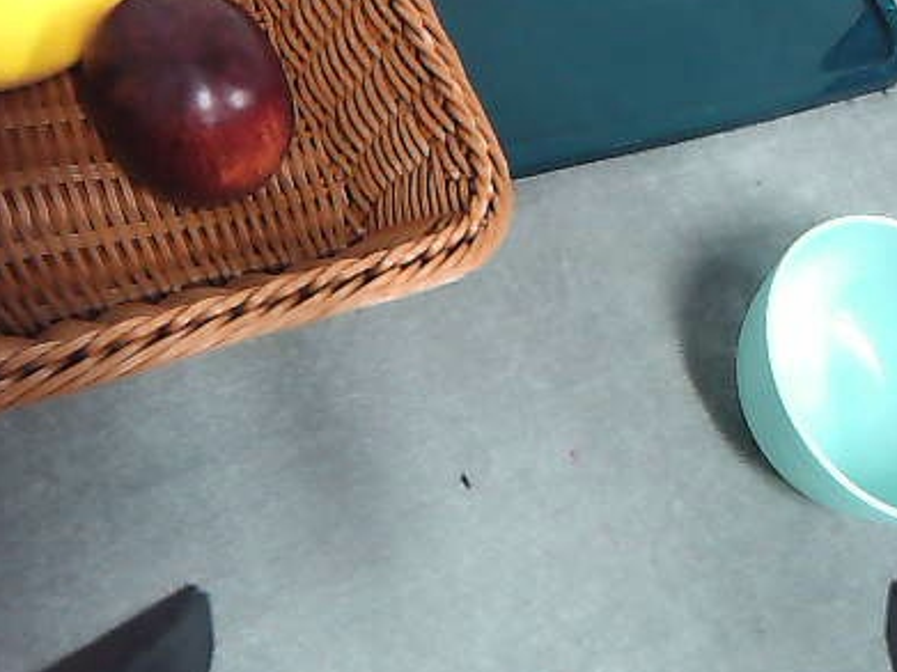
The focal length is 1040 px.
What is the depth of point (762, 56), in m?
0.486
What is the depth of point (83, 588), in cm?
30.6
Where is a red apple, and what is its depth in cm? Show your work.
Location: (186, 95)
Edge pixels: (120, 163), (256, 27)
Size in pixels = sqrt((256 - 120)^2 + (163 - 27)^2) = 192 px
Actual size ≈ 5.9 cm
Distance from the camera = focal length * actual size / size in pixels = 1040 * 5.9 / 192 = 32.0 cm
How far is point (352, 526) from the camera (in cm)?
34.2
